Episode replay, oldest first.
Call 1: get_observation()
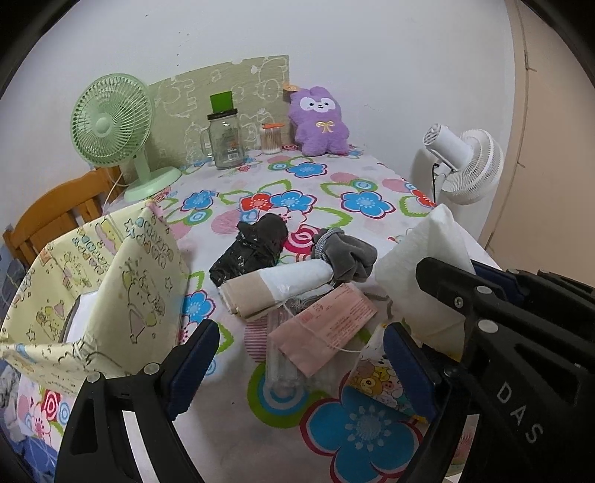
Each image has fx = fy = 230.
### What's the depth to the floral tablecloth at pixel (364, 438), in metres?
The distance between the lens and the floral tablecloth at pixel (364, 438) is 0.111 m.

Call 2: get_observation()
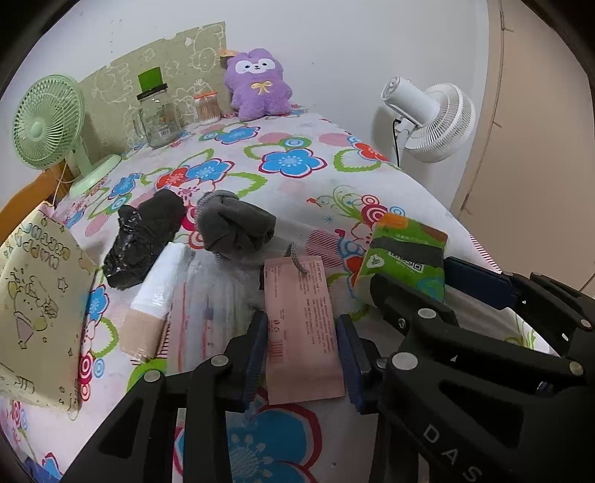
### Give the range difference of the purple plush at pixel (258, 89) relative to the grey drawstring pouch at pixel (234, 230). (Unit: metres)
Measured from the camera, the purple plush at pixel (258, 89) sits behind the grey drawstring pouch at pixel (234, 230) by 0.240 m.

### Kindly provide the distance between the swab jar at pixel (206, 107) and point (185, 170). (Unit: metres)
As the crow flies, the swab jar at pixel (206, 107) to point (185, 170) is 0.271 m.

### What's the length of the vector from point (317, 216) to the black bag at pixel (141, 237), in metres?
The distance from point (317, 216) to the black bag at pixel (141, 237) is 0.151 m.

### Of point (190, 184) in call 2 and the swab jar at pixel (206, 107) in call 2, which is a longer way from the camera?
Between the swab jar at pixel (206, 107) in call 2 and point (190, 184) in call 2, the one that lies farther from the camera is the swab jar at pixel (206, 107) in call 2.

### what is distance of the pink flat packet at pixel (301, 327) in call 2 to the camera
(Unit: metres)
The distance between the lens and the pink flat packet at pixel (301, 327) in call 2 is 0.120 m.

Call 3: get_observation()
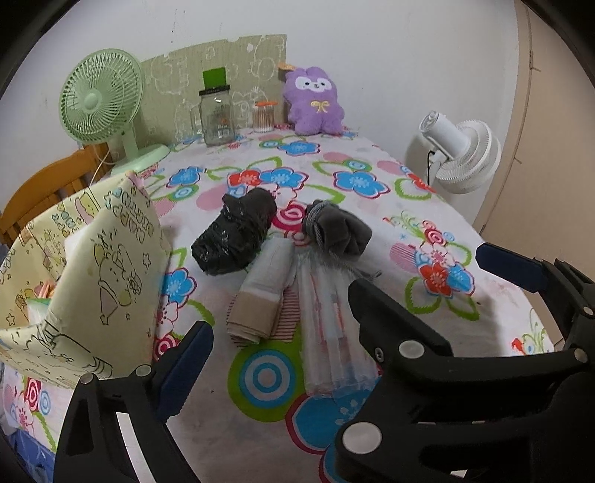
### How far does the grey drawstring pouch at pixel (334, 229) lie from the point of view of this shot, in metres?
The camera is separated from the grey drawstring pouch at pixel (334, 229) by 0.173 m.

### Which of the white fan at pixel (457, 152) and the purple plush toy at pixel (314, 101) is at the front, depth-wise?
Of the white fan at pixel (457, 152) and the purple plush toy at pixel (314, 101), the one in front from the camera's view is the purple plush toy.

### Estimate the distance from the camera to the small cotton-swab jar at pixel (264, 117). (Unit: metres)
Seen from the camera, the small cotton-swab jar at pixel (264, 117) lies at a depth of 0.483 m.

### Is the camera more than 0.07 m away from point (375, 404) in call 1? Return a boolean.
true

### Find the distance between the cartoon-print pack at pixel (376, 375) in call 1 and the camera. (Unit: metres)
The camera is separated from the cartoon-print pack at pixel (376, 375) in call 1 by 0.124 m.

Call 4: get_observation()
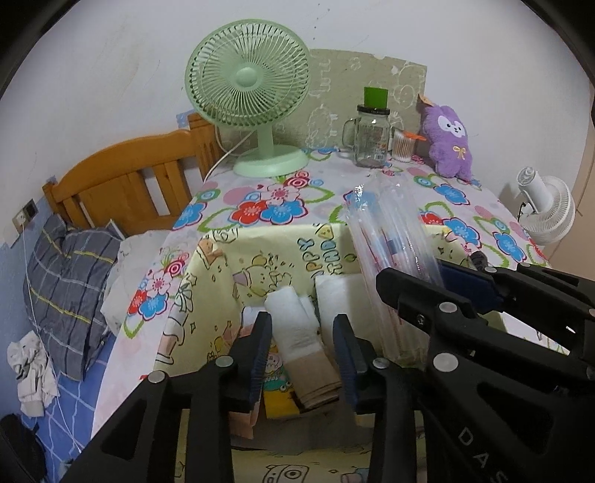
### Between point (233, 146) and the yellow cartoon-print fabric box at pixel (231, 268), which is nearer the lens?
Of point (233, 146) and the yellow cartoon-print fabric box at pixel (231, 268), the one nearer the lens is the yellow cartoon-print fabric box at pixel (231, 268).

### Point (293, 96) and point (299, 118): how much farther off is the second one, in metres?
The camera's distance to point (299, 118) is greater than its distance to point (293, 96) by 0.196 m.

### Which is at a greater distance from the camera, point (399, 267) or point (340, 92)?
Given point (399, 267) and point (340, 92), the farther one from the lens is point (340, 92).

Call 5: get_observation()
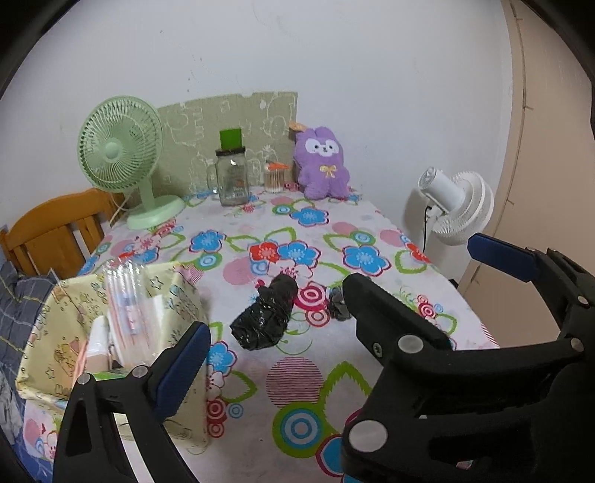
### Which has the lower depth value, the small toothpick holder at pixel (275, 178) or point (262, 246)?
Of the small toothpick holder at pixel (275, 178) and point (262, 246), the one in front from the camera's view is point (262, 246).

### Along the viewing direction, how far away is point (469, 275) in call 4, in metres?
Point (469, 275) in call 4 has a depth from the camera of 0.087 m.

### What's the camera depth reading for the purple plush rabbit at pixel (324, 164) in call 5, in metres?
Along the camera's viewing axis, the purple plush rabbit at pixel (324, 164) in call 5 is 0.539 m out.

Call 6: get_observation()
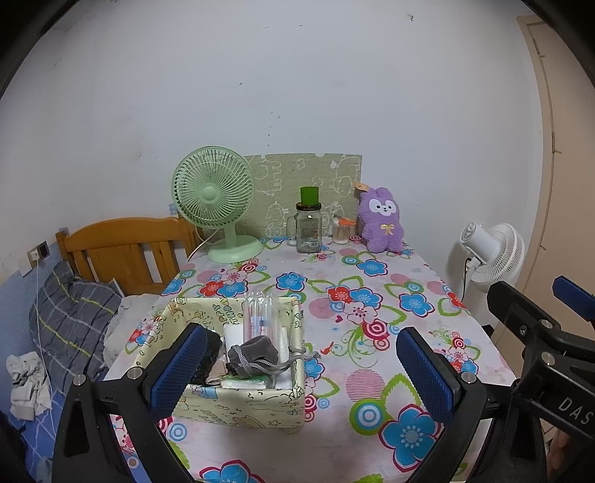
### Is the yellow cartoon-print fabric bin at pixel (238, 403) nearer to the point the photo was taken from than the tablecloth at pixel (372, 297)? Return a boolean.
true

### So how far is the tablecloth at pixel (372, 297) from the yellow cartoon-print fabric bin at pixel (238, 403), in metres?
Measured in 3D, the distance from the tablecloth at pixel (372, 297) to the yellow cartoon-print fabric bin at pixel (238, 403) is 0.359 m.

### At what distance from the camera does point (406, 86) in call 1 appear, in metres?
From where the picture was taken, point (406, 86) in call 1 is about 0.528 m away.

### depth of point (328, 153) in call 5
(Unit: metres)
Seen from the camera, point (328, 153) in call 5 lies at a depth of 0.543 m.

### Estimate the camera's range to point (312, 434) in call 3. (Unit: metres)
By my estimate, point (312, 434) in call 3 is 0.106 m from the camera.

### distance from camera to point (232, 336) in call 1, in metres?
The photo places point (232, 336) in call 1 at a depth of 0.181 m.

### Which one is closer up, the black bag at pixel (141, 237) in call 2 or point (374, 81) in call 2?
Out of the black bag at pixel (141, 237) in call 2 and point (374, 81) in call 2, closest to the camera is the black bag at pixel (141, 237) in call 2.

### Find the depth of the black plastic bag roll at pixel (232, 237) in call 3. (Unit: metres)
Measured from the camera, the black plastic bag roll at pixel (232, 237) in call 3 is 0.185 m away.

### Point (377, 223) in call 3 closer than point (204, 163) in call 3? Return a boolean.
true

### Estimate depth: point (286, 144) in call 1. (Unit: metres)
The camera sees point (286, 144) in call 1 at a depth of 0.609 m.

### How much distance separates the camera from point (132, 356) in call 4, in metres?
The photo places point (132, 356) in call 4 at a depth of 0.182 m.

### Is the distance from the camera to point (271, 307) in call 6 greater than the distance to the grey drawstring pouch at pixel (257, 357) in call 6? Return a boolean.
true

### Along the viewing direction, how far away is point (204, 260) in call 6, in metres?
The camera sees point (204, 260) in call 6 at a depth of 0.651 m.

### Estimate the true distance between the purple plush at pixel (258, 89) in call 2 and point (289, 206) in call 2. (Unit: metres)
As the crow flies, the purple plush at pixel (258, 89) in call 2 to point (289, 206) in call 2 is 0.368 m.

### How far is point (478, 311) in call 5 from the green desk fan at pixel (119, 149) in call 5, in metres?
The green desk fan at pixel (119, 149) in call 5 lies at a distance from point (478, 311) in call 5 of about 1.670 m.

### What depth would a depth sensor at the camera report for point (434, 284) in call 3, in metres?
The range from the camera to point (434, 284) in call 3 is 0.182 m.

